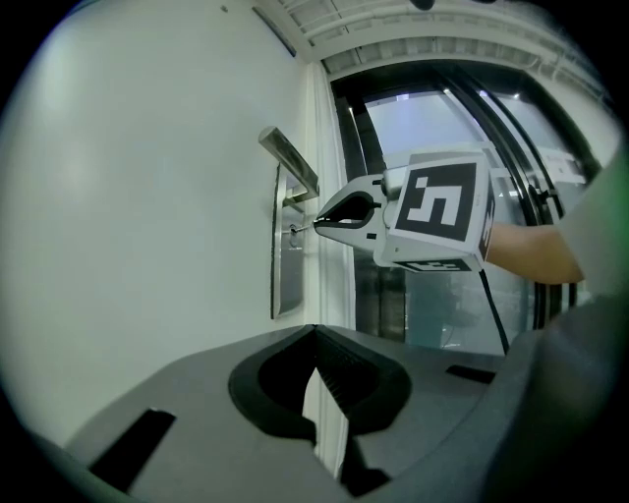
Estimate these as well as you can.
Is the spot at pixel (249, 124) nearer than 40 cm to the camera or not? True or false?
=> True.
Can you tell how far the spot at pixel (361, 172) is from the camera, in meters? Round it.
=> 0.57 m.
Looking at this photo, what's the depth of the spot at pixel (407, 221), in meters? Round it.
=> 0.10 m.
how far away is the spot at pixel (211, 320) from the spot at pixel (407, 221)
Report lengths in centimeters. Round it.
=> 19 cm.
